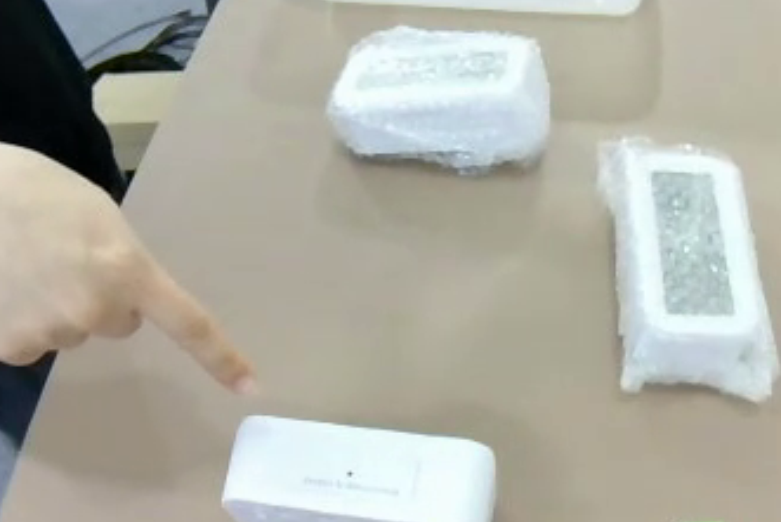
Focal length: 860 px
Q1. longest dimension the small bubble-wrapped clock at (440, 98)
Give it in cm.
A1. Approximately 15.2 cm

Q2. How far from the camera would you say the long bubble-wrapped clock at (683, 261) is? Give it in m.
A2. Approximately 0.489 m

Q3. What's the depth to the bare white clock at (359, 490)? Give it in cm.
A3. Approximately 40.8 cm

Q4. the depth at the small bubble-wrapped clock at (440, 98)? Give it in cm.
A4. Approximately 56.3 cm

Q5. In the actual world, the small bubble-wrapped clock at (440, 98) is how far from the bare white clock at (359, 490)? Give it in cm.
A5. Approximately 28.1 cm

